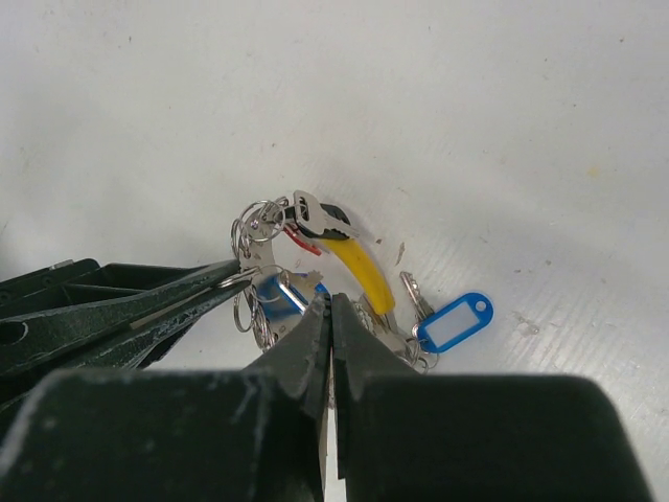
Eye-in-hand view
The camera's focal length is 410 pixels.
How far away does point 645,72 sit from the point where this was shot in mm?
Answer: 223mm.
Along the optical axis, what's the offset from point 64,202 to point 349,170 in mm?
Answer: -102mm.
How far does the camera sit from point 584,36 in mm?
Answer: 236mm.
